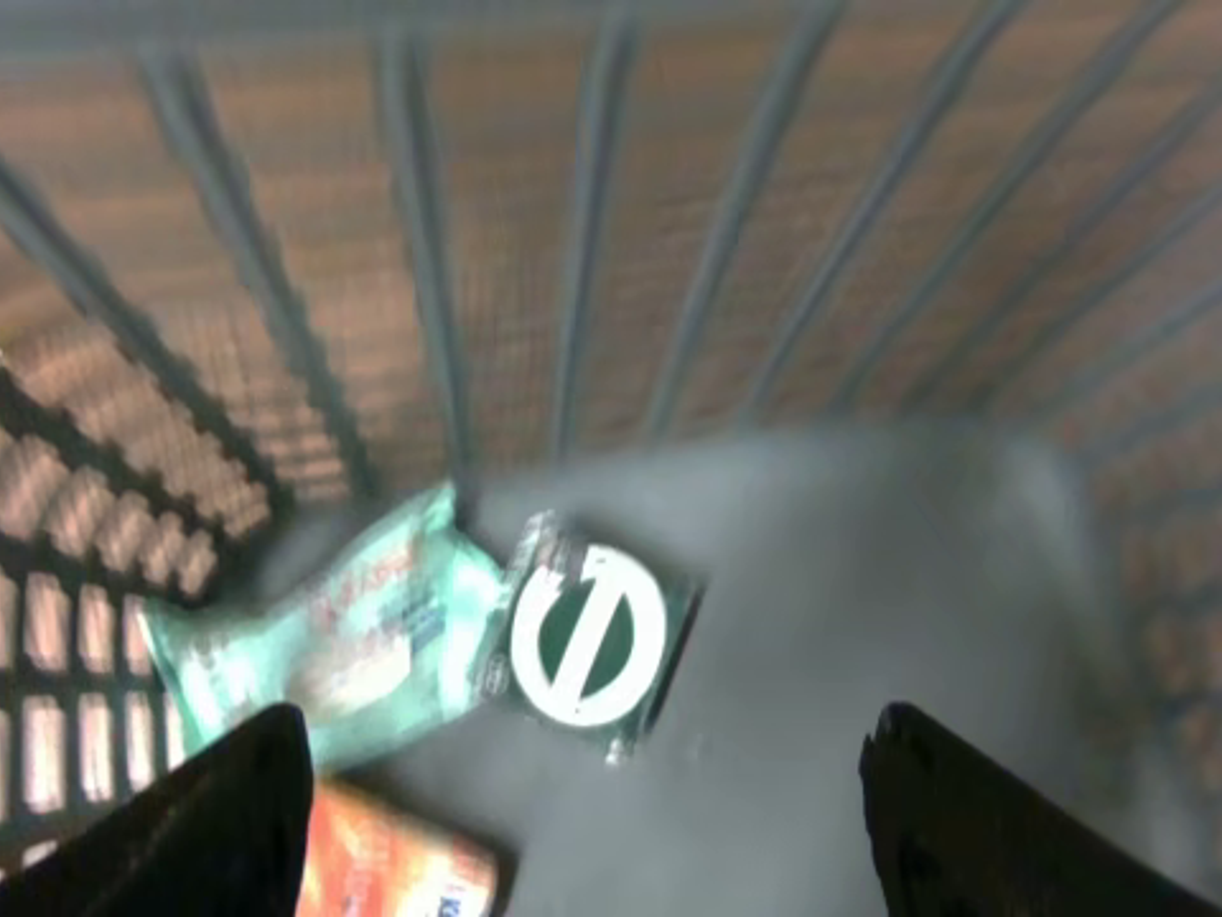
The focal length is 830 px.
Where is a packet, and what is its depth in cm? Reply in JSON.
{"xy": [367, 648], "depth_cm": 28.0}
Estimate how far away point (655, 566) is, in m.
0.331
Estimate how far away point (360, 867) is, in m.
0.267
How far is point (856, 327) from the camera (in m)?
0.265
